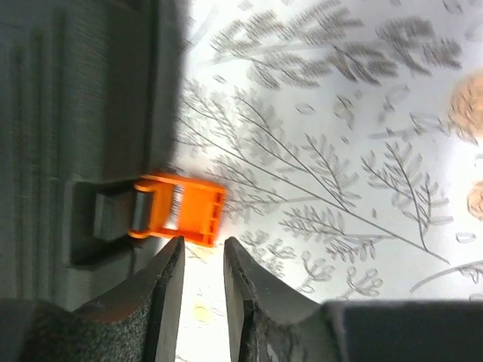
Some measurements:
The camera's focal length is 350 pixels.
Please find the distance between the orange latch and the gripper's fingertips. Answer in a sentence. From the end effector fingertips to the orange latch it is 4.7cm.
